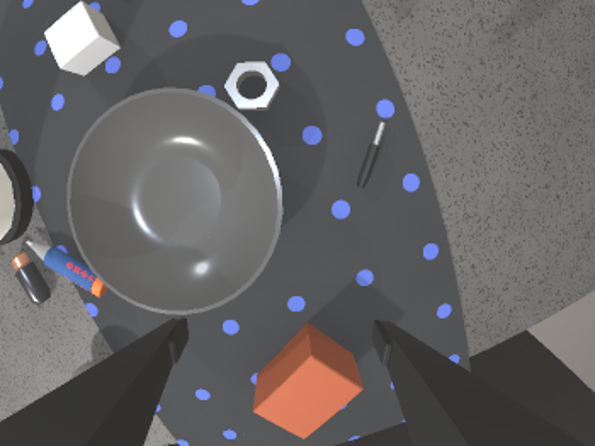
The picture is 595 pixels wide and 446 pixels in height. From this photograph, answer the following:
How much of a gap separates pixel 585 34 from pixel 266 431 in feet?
1.70

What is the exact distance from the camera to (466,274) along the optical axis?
275 mm

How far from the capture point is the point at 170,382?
28.5 cm

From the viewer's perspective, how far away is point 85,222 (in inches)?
8.61

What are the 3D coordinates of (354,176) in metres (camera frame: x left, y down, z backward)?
(-0.042, -0.035, -0.252)

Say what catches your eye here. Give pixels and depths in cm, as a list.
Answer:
- bowl (174, 201): 24.7 cm
- marker (70, 268): 24.1 cm
- nut (252, 72): 22.4 cm
- block (306, 383): 23.1 cm
- plug (369, 159): 24.2 cm

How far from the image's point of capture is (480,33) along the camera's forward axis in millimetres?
232

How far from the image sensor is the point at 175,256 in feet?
0.83

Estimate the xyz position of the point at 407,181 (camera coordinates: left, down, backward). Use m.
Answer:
(-0.083, -0.032, -0.255)

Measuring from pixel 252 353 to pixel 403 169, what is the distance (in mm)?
194

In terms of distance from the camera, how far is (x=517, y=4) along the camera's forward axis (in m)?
0.23

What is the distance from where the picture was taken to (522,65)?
0.780ft

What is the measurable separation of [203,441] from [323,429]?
128 millimetres

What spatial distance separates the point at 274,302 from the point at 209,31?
0.21 meters

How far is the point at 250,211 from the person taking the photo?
9.47 inches
